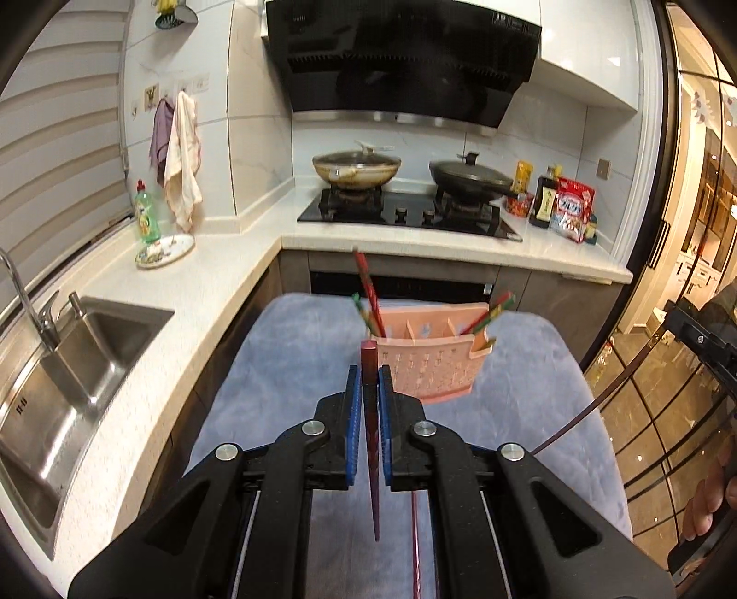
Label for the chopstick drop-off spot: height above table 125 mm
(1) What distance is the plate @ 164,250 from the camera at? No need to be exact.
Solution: Close to 67 centimeters.
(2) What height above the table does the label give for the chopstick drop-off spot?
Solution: 125 mm
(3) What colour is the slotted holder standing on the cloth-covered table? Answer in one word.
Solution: Pink
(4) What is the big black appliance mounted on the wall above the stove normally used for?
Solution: Drawing away cooking smoke and steam
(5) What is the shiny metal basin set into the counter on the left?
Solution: It is a stainless steel kitchen sink.
